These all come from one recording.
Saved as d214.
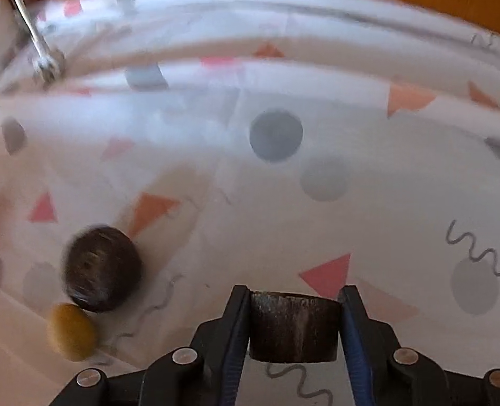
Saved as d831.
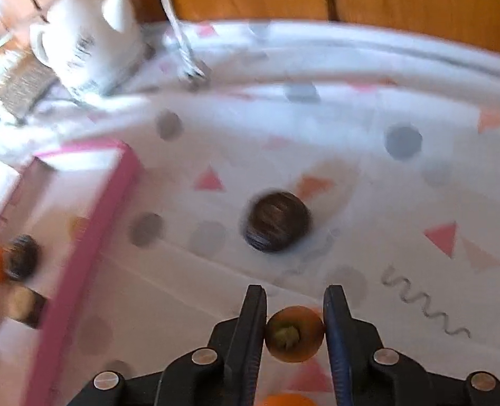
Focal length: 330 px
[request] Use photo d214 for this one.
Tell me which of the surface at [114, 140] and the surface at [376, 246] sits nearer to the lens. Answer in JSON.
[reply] {"result": "surface at [376, 246]"}
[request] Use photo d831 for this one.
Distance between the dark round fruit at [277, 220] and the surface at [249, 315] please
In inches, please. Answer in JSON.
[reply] {"result_in": 4.4}
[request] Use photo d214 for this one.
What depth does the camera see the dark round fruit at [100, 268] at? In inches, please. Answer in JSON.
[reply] {"result_in": 5.6}
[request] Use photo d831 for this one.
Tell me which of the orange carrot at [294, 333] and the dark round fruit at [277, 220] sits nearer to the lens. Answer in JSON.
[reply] {"result": "orange carrot"}
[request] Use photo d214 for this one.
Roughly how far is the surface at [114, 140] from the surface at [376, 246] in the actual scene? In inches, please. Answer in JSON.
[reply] {"result_in": 7.0}
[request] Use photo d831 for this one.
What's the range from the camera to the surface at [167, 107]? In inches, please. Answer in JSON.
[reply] {"result_in": 12.3}
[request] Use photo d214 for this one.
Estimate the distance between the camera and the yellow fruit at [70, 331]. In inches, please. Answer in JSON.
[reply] {"result_in": 5.1}
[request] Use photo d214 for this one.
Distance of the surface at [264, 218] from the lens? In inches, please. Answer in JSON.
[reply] {"result_in": 6.6}
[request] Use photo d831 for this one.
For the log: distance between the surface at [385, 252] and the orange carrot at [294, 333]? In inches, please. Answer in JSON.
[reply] {"result_in": 4.7}
